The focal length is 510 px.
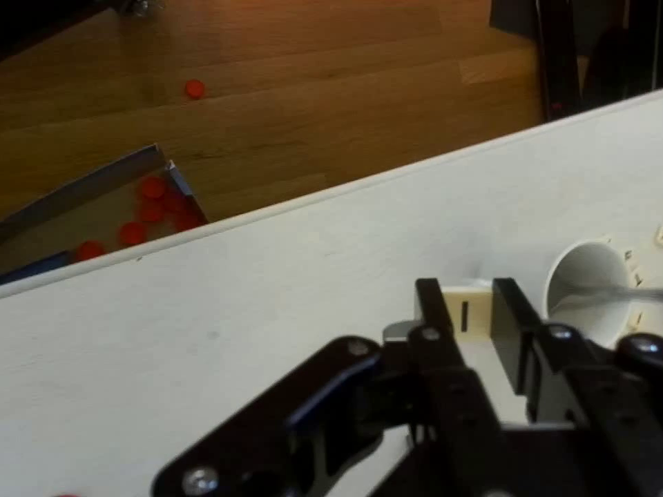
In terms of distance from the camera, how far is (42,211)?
698 mm

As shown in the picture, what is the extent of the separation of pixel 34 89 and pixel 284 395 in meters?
0.958

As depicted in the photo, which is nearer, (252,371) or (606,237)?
(252,371)

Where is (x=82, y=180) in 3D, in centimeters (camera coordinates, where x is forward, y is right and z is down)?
(70.5, -32.7, -9.0)

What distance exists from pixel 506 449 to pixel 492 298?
3.59 inches

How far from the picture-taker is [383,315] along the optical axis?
393 millimetres

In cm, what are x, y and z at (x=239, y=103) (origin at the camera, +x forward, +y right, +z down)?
(98.0, -17.2, -27.3)

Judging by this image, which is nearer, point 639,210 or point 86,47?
point 639,210

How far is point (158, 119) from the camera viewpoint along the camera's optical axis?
0.940m

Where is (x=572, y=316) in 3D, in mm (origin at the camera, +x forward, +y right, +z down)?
(372, 184, 52)

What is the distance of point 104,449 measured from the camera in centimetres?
33.8

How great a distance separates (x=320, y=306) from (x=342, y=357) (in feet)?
0.860

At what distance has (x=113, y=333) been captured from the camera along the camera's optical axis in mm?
337

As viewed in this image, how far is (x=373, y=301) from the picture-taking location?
0.390 metres

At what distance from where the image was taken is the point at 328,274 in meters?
0.378

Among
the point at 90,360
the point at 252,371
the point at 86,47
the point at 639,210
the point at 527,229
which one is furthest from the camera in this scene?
the point at 86,47

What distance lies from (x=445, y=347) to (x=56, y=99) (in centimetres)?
95.2

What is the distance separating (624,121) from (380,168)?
64.7cm

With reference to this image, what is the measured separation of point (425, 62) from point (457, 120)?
0.146 meters

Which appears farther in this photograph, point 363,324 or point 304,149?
point 304,149

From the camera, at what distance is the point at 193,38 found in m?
0.947

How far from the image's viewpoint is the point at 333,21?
40.34 inches

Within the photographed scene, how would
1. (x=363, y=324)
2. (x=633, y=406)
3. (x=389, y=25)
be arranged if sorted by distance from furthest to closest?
1. (x=389, y=25)
2. (x=363, y=324)
3. (x=633, y=406)
